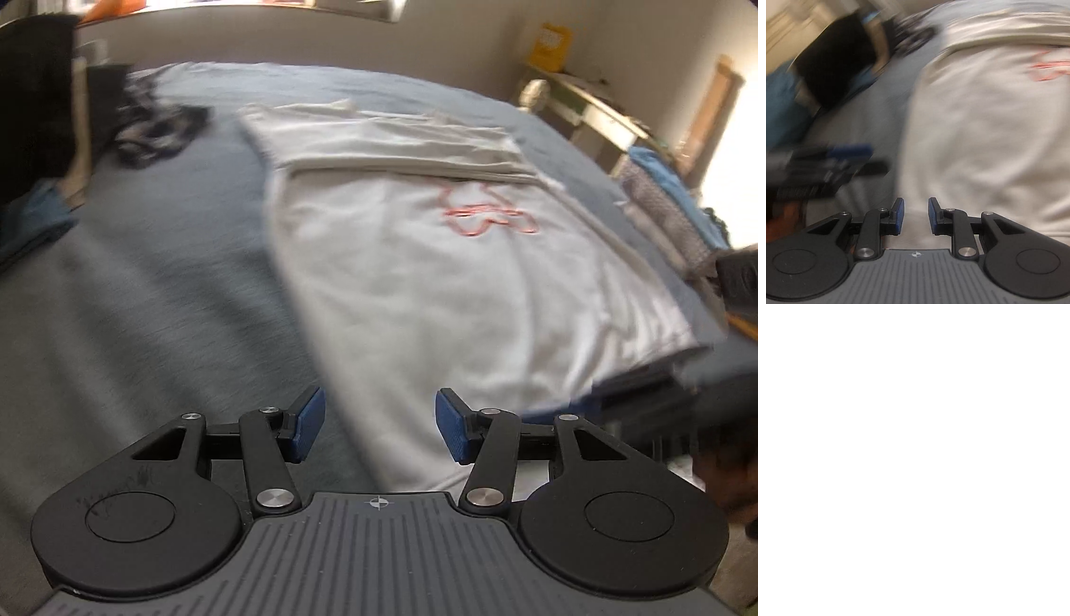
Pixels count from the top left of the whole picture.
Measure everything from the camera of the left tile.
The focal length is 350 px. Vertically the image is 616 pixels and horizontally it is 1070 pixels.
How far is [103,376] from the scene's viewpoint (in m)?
0.167

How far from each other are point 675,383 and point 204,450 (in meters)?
0.230

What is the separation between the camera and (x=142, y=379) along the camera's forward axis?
17.6 centimetres

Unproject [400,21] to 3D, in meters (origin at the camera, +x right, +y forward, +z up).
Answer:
(0.088, 1.172, 1.264)

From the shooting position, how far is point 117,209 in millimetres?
262

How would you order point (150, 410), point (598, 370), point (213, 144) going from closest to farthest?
point (150, 410), point (598, 370), point (213, 144)

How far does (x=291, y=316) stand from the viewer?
0.231 m

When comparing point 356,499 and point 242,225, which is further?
point 242,225

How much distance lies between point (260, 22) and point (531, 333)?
1497 millimetres

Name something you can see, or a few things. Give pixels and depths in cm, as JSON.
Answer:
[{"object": "bed", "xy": [142, 265], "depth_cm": 22.8}]

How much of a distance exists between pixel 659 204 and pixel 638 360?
1.444 feet

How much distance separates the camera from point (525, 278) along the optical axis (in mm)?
324

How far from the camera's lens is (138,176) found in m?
0.300

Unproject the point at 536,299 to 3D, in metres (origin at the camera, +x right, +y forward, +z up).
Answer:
(0.146, 0.311, 0.010)

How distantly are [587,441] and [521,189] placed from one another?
0.466 m

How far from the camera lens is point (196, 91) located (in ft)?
1.572

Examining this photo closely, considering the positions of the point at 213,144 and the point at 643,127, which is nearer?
the point at 213,144

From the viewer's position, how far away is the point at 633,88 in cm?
123.1
